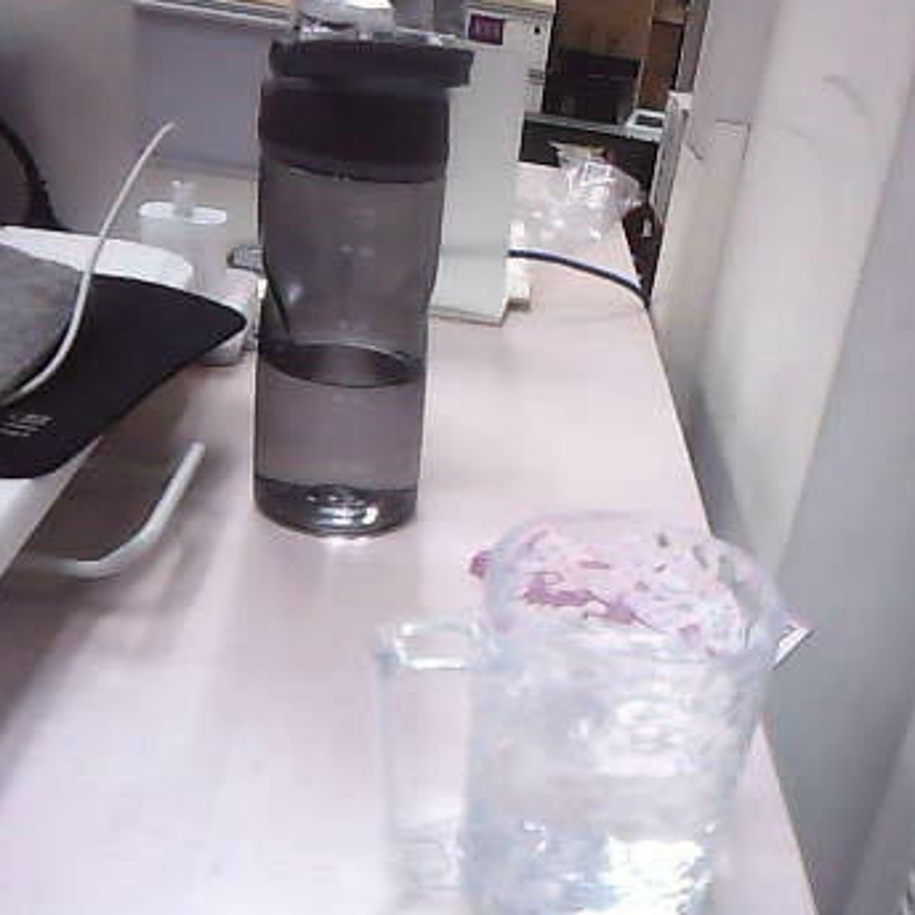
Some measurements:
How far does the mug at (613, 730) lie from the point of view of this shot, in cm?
about 28.7 centimetres
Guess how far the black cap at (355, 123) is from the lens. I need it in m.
about 0.433 metres
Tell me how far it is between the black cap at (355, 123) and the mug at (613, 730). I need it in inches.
about 10.3 inches
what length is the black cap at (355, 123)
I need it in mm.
about 66 millimetres
